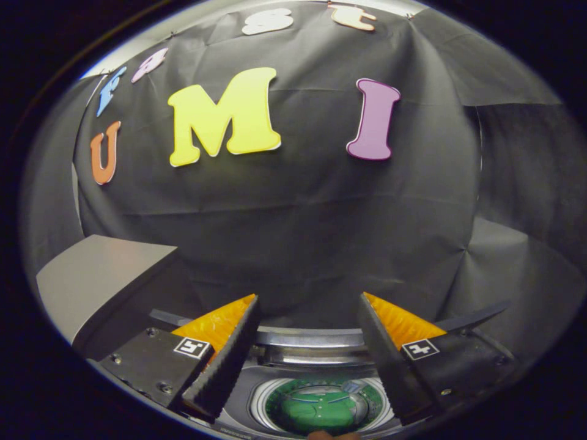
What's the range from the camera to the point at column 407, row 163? 48.7 cm.
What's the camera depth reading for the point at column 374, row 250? 63.1 cm.
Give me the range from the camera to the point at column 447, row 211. 45.6 cm.
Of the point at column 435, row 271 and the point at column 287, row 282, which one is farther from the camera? The point at column 287, row 282.
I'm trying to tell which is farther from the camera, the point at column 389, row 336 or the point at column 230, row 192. The point at column 230, row 192.
